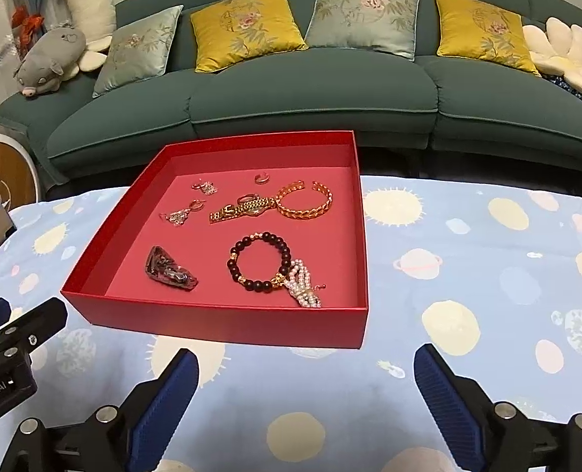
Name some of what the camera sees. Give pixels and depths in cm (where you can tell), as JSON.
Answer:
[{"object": "shallow red tray", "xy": [222, 321], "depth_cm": 18.9}, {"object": "dark bead bracelet", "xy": [258, 258]}, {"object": "dark silver watch", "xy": [169, 272], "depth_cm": 25.2}, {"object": "gold chain bangle", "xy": [306, 200]}, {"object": "gold watch band", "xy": [243, 209]}]

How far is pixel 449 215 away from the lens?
0.283 metres

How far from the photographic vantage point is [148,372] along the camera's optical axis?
19.8 cm

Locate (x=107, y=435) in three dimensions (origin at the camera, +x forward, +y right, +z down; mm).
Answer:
(58, -49, 51)

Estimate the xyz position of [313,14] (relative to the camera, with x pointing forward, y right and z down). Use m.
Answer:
(1.011, 0.080, -0.895)

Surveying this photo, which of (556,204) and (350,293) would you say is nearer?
(350,293)

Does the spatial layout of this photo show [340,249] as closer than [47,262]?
Yes

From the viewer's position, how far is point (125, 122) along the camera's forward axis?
85.9cm

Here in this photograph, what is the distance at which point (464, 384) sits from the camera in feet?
0.254

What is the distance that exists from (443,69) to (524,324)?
2.890 ft

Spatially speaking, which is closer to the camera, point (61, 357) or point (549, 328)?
point (549, 328)

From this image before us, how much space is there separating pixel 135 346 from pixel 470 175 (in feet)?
3.759

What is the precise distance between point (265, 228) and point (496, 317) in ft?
0.727

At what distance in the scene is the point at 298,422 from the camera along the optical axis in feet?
0.536

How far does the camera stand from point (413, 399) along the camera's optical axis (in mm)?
163

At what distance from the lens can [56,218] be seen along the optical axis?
0.376m

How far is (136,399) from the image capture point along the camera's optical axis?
0.248 feet

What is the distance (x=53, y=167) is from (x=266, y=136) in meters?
1.177
